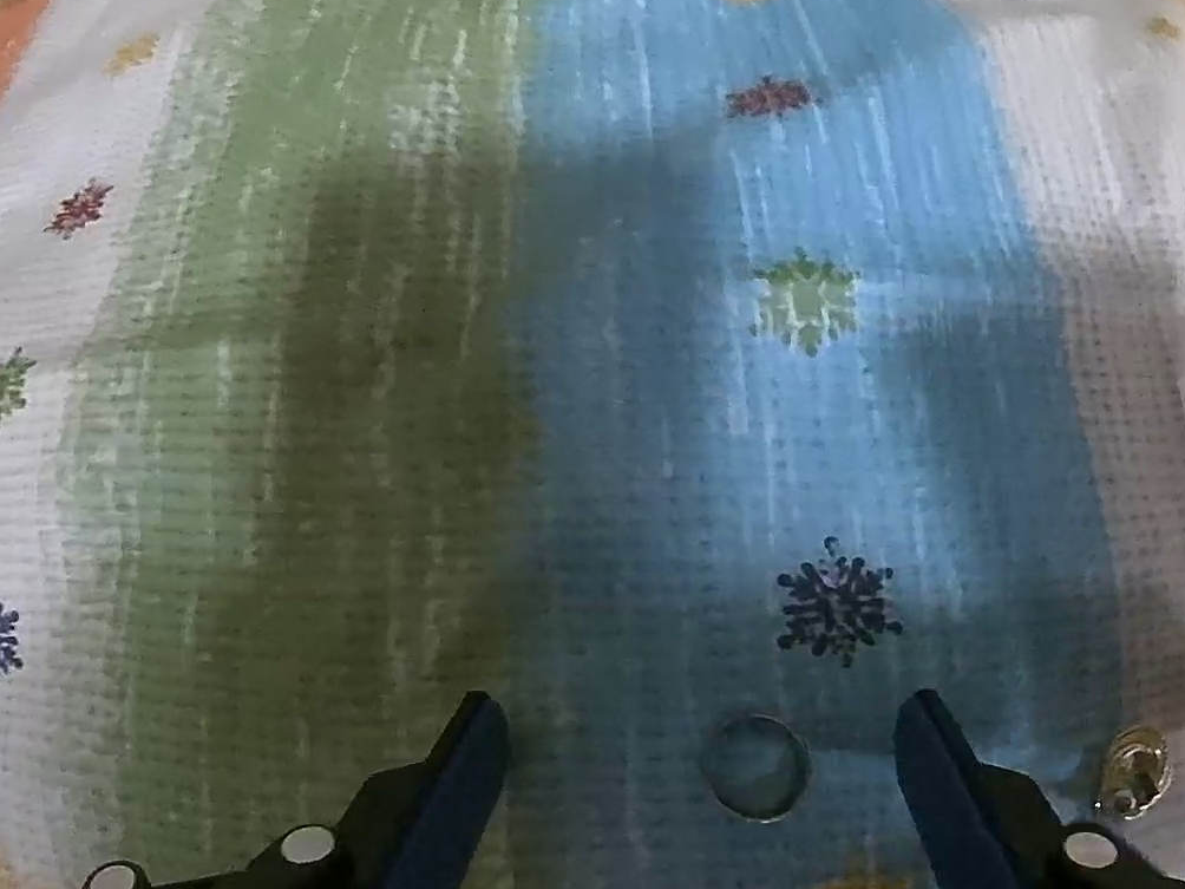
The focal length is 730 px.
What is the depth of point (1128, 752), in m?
0.12
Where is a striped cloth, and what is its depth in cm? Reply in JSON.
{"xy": [405, 243], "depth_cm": 13.4}
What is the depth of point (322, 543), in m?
0.12
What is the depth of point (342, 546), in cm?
12.0
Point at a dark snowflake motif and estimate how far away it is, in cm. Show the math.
Pixel: (836, 609)
Opposite edges: (840, 554), (840, 664)
Apparent size = 664 - 554 = 110 px
Physical size: about 2.0 cm
Depth = focal length * physical size / apparent size = 730 * 2.0 / 110 = 13.3 cm
